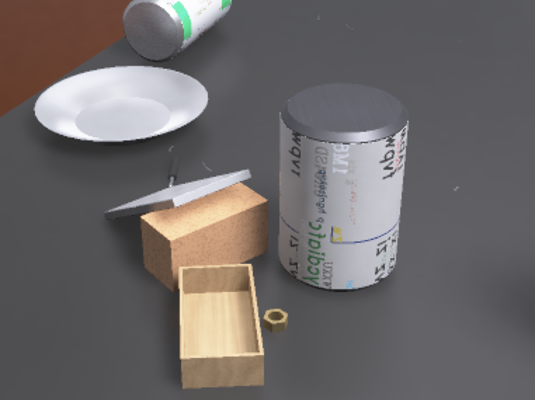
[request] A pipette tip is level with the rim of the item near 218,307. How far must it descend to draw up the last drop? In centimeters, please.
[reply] 1.9
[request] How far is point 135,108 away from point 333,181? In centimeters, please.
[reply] 30.5
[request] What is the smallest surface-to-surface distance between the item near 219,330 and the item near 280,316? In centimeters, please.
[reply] 0.4
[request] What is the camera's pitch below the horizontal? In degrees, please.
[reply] 32
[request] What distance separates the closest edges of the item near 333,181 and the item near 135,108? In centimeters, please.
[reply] 15.1
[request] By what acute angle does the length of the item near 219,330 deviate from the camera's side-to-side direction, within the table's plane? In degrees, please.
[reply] 85
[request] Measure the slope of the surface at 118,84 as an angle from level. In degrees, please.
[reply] 29
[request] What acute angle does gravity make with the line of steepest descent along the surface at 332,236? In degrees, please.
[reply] 0
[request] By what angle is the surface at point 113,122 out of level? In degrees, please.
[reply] 0
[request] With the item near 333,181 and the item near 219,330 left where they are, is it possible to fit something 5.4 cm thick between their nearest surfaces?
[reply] Nope
